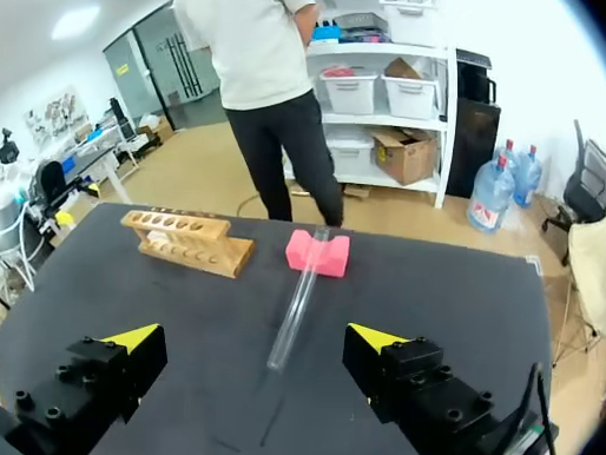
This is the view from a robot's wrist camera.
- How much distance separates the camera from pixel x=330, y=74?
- 1.142 m
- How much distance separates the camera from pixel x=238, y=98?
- 0.724 m
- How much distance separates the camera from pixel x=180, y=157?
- 2.781 m
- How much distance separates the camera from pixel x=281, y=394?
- 0.227 m
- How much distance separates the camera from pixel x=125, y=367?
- 0.057 m
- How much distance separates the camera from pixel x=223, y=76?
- 0.672 m
